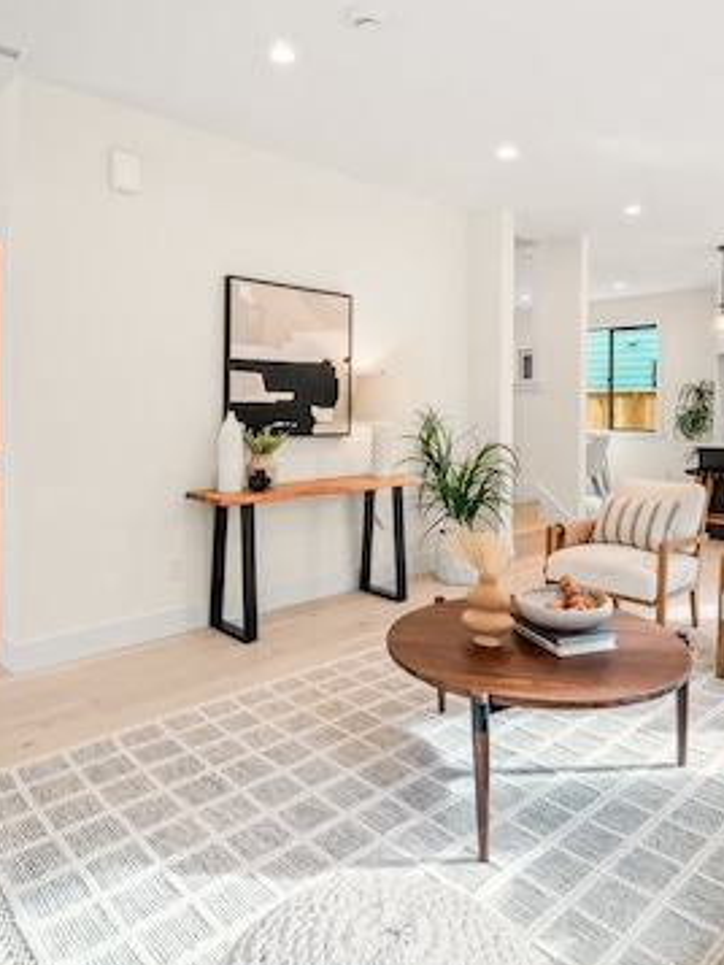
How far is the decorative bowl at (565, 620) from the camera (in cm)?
235.4
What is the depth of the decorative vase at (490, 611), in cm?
238.7
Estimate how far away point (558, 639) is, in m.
2.379
